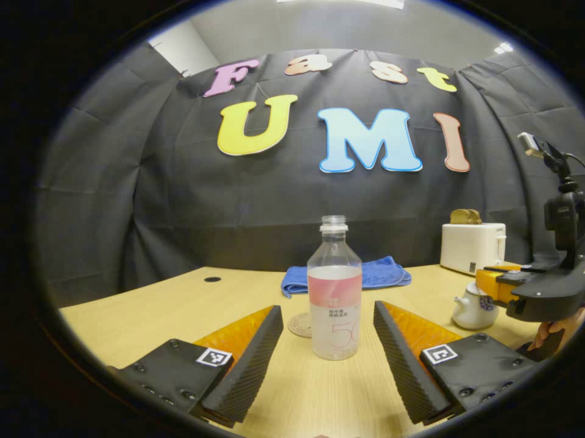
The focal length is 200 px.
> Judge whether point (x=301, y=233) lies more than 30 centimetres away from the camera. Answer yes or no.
Yes.
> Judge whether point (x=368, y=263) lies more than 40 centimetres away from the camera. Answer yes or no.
Yes.
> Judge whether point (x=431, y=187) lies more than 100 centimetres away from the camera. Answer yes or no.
No.
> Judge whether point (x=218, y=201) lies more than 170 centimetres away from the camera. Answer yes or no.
No.
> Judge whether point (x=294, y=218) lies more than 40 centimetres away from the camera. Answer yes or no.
Yes.
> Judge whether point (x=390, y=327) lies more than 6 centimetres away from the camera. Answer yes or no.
Yes.
